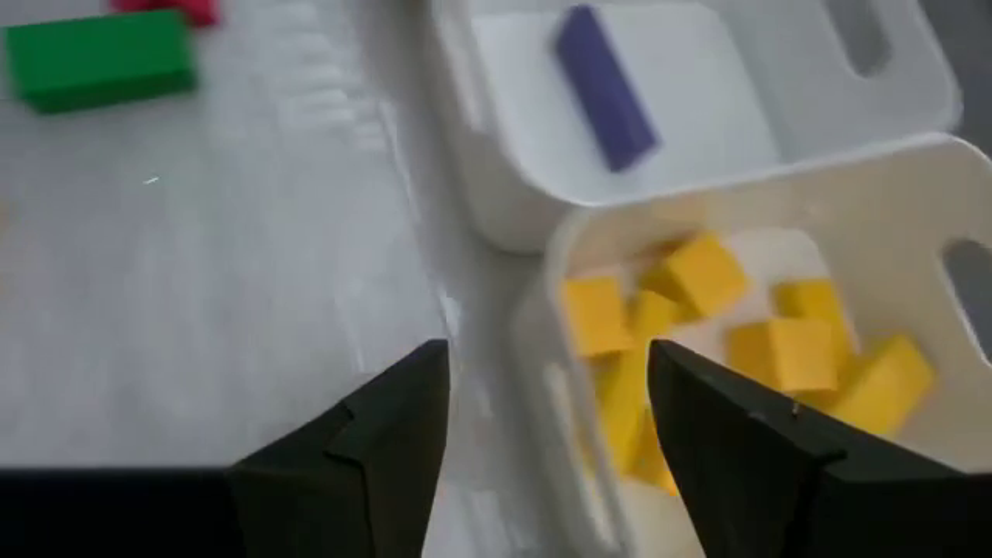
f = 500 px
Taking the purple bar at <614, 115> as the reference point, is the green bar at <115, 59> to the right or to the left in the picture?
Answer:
left
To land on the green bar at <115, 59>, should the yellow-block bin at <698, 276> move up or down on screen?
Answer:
up
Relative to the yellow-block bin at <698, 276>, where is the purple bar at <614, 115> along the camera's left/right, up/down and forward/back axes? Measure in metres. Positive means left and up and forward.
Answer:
[+0.030, +0.074, +0.022]
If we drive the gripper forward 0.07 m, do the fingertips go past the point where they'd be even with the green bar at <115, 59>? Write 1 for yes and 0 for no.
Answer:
0
